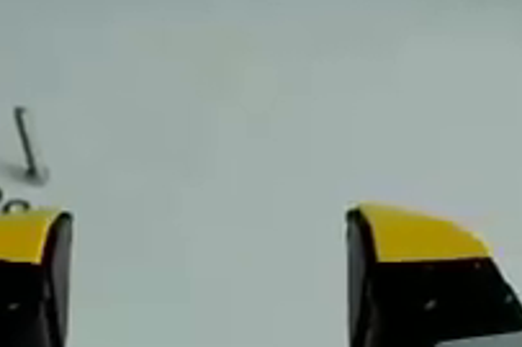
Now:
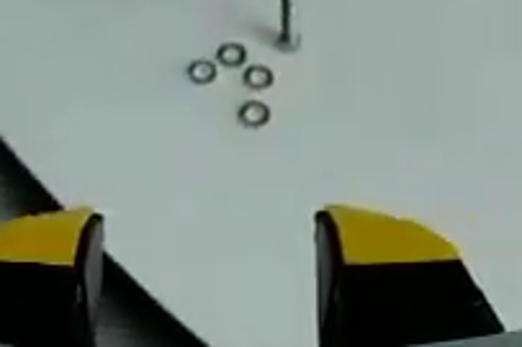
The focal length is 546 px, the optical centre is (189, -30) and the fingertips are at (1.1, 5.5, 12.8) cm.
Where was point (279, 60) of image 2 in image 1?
[32, 192]
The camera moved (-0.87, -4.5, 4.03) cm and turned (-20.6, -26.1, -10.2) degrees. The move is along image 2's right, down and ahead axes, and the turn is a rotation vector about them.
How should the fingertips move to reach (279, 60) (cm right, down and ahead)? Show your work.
Match in image 1: (32, 192)
Lens distortion: too large to triangulate
Estimated depth ~ 33.7 cm
Right of the camera = (x - centre x) * depth / focal length = (279 - 189) * 33.7 / 546 = 5.6 cm
Down from the camera = (y - centre y) * depth / focal length = (60 - (-30)) * 33.7 / 546 = 5.6 cm
From the fingertips = (right, down, depth) - fingertips = (5.6, 5.6, 33.7) - (1.1, 5.5, 12.8) = (4.5, 0.1, 20.9) cm
Between the fingers? no
